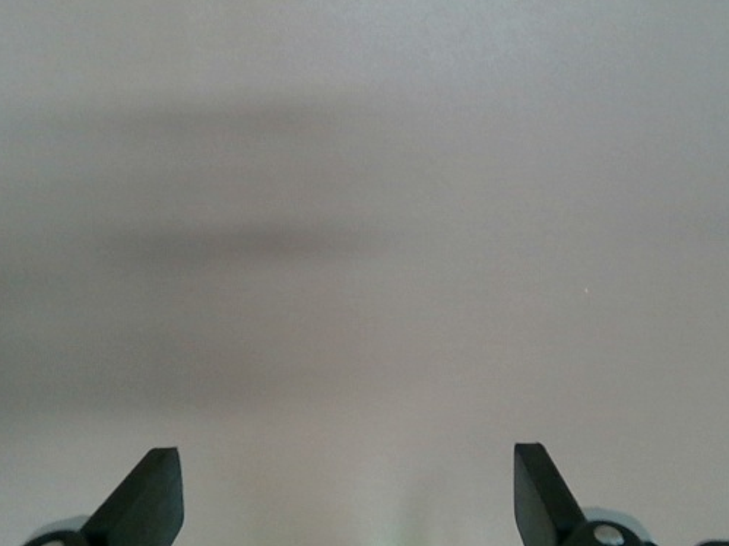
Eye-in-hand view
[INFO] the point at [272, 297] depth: 55.4 centimetres
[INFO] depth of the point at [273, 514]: 64.8 centimetres
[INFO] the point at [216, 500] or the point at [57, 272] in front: the point at [57, 272]
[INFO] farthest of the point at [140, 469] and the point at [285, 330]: the point at [285, 330]
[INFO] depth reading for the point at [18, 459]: 61.6 centimetres
